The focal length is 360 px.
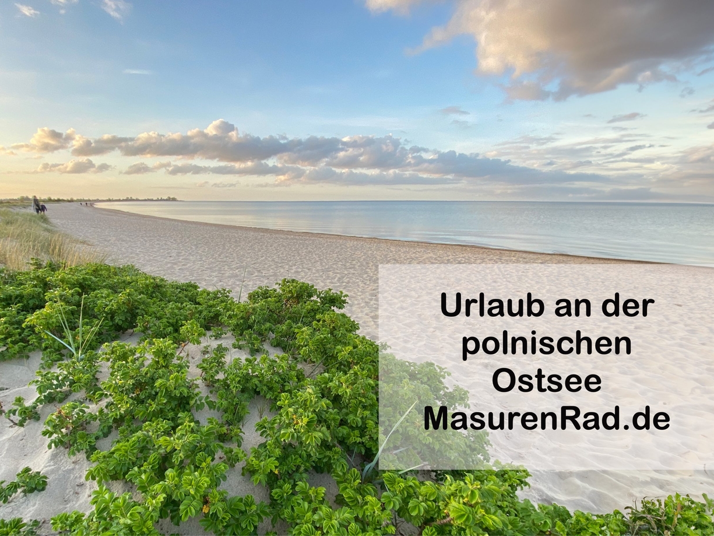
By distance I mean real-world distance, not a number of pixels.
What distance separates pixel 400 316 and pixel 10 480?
6922mm

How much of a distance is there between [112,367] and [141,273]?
15.5 feet

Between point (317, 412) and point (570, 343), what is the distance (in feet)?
22.2

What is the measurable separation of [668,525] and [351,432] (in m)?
2.17

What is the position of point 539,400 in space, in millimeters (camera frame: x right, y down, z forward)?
(2719, 1984, 5429)

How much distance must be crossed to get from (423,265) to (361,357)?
1233cm

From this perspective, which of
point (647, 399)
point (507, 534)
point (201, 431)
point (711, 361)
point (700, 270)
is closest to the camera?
point (507, 534)

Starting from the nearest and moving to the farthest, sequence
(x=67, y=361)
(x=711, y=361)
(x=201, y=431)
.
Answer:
1. (x=201, y=431)
2. (x=67, y=361)
3. (x=711, y=361)

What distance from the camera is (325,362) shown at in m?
4.04

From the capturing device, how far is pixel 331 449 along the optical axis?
8.70 feet

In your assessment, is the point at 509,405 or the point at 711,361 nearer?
the point at 509,405

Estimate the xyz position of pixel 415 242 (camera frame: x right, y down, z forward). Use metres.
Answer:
(4.18, -1.81, 25.77)

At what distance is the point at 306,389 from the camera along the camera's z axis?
8.93 ft

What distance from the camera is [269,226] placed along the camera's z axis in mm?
37459

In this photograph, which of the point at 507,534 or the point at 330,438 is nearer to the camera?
the point at 507,534

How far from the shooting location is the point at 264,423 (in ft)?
8.65

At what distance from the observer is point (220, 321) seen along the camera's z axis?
515 centimetres

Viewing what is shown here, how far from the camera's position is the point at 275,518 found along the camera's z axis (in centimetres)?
227

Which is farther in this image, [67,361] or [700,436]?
[700,436]

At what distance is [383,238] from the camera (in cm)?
2883

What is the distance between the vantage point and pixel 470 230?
1443 inches

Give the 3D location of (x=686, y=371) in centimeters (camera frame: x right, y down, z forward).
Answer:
(560, 176, 624)

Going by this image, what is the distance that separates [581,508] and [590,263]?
1758cm
